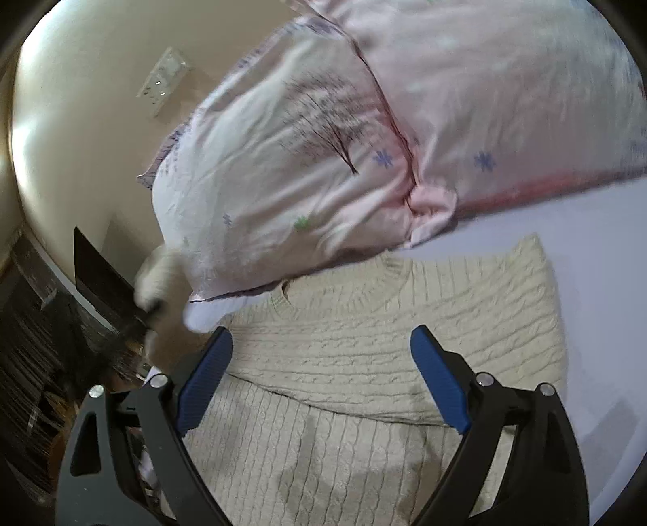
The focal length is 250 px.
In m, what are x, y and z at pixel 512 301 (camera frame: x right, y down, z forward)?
(0.155, 0.030, 0.158)

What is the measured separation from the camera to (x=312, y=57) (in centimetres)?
18.4

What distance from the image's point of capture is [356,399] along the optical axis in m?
0.175

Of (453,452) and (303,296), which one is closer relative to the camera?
(453,452)

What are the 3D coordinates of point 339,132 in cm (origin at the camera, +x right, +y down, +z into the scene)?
(1.7, -13.6, 22.9)

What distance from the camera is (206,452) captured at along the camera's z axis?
0.207 metres

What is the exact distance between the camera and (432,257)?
247mm

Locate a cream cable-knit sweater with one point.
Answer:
[364, 364]

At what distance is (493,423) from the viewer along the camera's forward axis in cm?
4.8

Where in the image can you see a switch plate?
(164,79)

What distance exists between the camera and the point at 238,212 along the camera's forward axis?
0.974 feet

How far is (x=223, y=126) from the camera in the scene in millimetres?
249

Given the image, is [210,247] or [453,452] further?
[210,247]

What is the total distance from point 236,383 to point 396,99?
0.363m

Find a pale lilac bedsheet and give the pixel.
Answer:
(599, 291)

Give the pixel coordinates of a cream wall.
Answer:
(89, 93)

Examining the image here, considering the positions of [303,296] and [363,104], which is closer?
[363,104]

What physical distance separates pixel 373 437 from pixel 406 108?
28.8 cm

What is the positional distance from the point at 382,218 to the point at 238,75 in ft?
0.772

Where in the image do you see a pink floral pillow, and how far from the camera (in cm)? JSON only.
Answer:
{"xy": [307, 170], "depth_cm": 25.4}

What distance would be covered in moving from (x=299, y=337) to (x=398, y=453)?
6.40 inches

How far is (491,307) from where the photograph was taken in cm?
16.8
